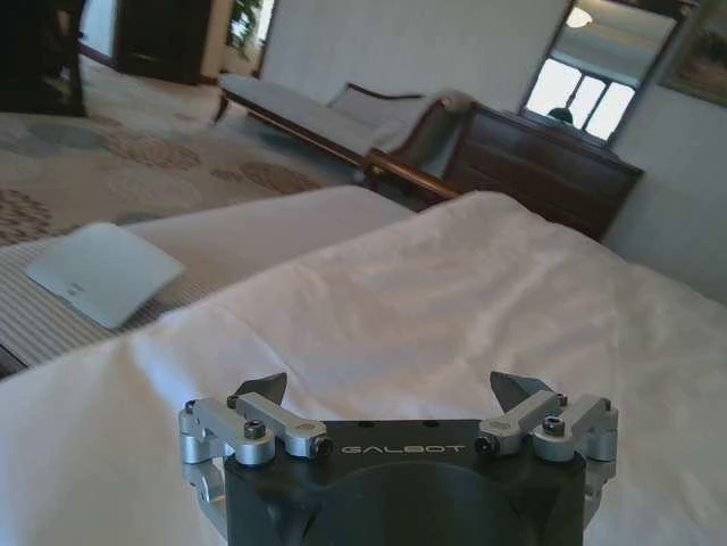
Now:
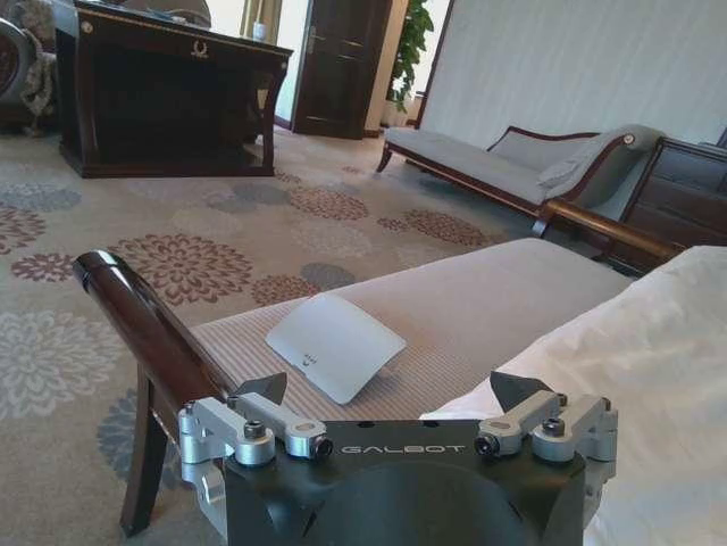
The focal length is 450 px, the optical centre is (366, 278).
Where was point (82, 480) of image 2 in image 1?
out of view
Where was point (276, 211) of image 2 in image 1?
[88, 155]
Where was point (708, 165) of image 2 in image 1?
[509, 131]
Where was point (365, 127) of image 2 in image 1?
[201, 73]
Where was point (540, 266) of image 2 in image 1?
[352, 210]
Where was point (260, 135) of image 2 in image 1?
[66, 68]
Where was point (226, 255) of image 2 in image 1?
[17, 202]
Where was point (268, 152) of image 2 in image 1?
[75, 89]
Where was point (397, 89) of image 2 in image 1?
[236, 33]
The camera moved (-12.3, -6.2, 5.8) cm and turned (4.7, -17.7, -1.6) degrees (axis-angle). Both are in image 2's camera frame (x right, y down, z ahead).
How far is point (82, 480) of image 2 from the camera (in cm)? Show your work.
Same point in image 1: out of view, so can't triangulate
Depth ≈ 90.9 cm
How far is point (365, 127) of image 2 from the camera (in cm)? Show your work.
Same point in image 1: (201, 73)
Lens distortion: small
Without the rotation = (201, 73) rotated by (-4.7, 17.7, 1.6) degrees = (354, 124)
Disparity in x = 354 - 365 = -11 px
Pixels from centre = 354 - 366 = -12 px
Depth = (focal length * move right - pixels from centre * move ahead) / disparity = (450 * (-12.3) - (-12) * 5.8) / (-11) = (-5535 - (-69.6)) / (-11) = -5465.4 / (-11) = 496.9 cm
